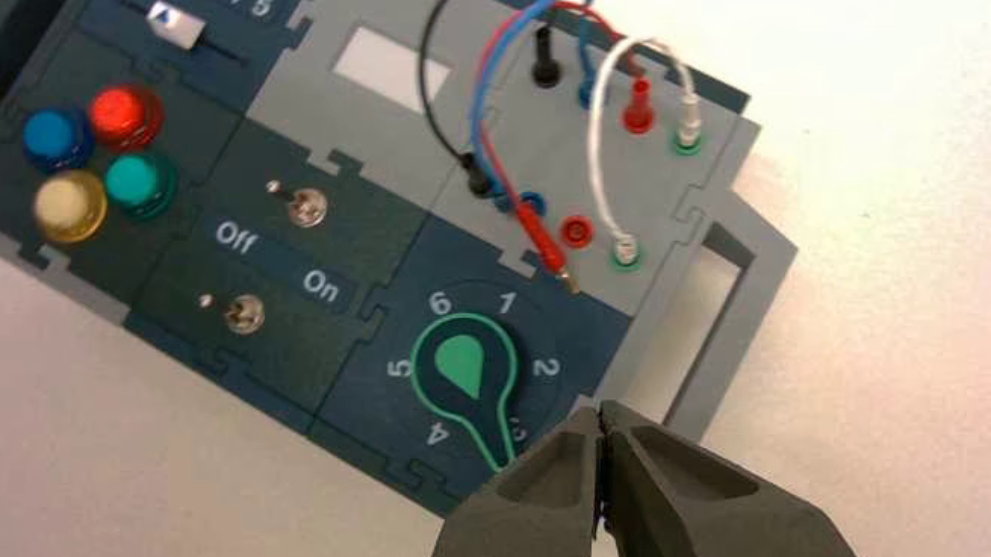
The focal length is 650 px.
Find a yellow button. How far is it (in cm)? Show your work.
Location: (70, 203)
Endpoints: (70, 171), (70, 241)
Apparent size = 241 − 171 = 70 px
Actual size ≈ 3.1 cm
Distance from the camera = focal length × actual size / apparent size = 650 × 3.1 / 70 = 28.8 cm
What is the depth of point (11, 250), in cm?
28.9
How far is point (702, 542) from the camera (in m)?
0.065
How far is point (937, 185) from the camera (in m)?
0.350
